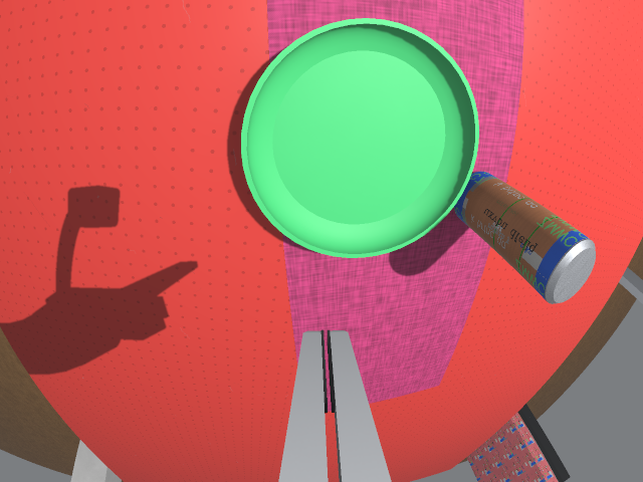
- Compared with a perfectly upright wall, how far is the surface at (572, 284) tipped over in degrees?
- about 90 deg
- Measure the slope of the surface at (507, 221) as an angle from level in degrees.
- about 90 deg
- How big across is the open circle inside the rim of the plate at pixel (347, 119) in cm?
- about 17 cm
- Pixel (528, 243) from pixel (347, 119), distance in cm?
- about 16 cm
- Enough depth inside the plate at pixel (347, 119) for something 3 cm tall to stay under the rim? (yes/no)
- no
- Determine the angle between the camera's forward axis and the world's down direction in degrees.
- about 32 deg
